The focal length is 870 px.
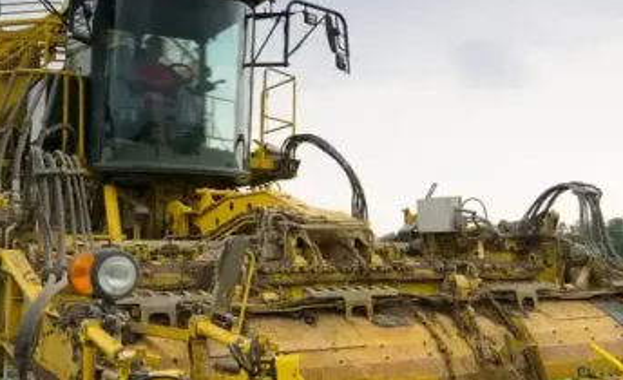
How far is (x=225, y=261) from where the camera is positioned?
447 centimetres

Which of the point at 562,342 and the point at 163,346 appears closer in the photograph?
the point at 163,346

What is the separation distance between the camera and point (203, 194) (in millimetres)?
8011

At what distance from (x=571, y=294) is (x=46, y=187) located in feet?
13.2

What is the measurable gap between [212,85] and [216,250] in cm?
216

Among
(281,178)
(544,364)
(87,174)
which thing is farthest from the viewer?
(281,178)

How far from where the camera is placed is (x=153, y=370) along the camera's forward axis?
3.93 meters

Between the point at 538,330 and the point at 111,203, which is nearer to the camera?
the point at 538,330

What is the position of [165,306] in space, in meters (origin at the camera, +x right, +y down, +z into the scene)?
(-0.81, 0.65, 4.76)

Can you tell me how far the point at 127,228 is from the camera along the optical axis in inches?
295

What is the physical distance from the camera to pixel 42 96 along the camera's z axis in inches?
308

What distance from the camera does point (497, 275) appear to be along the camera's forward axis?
708 centimetres

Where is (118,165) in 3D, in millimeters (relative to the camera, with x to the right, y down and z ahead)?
(-1619, -205, 7191)

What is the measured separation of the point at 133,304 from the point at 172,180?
303cm

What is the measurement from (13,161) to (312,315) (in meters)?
3.89

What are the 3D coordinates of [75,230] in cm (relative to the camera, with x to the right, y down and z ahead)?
(-165, 28, 596)

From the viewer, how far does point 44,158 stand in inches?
247

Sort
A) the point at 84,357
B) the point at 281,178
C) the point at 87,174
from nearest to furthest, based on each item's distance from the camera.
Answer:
1. the point at 84,357
2. the point at 87,174
3. the point at 281,178

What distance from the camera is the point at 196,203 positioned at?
7974mm

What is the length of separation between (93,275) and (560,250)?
5.04 meters

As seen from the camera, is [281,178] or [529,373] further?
[281,178]

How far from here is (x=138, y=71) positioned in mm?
7359

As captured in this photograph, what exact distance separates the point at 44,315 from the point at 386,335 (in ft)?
6.87
